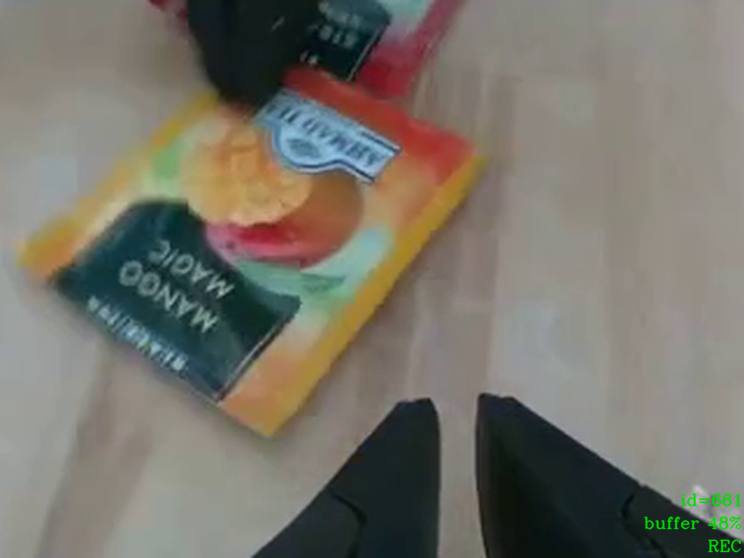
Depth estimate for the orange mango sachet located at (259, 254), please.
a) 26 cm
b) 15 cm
b

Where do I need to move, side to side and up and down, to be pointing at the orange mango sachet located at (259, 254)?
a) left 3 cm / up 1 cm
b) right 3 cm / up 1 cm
a

